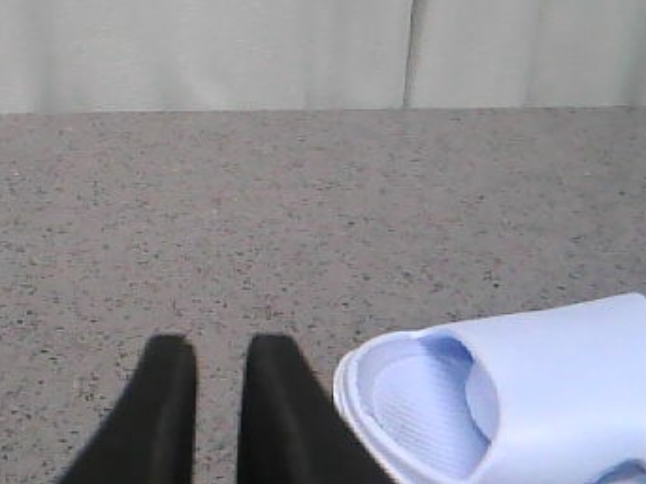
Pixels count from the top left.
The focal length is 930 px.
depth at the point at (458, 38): 65.5 centimetres
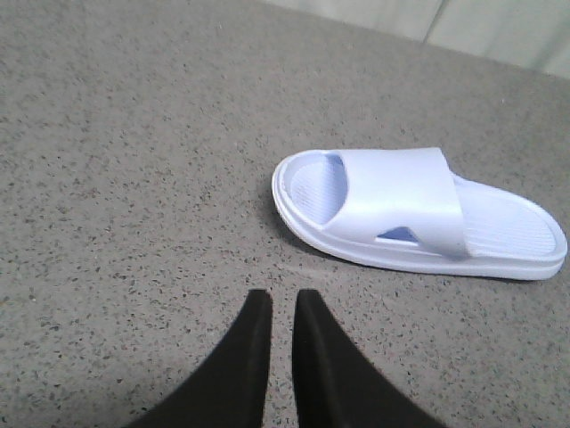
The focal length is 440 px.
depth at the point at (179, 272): 27.1 centimetres
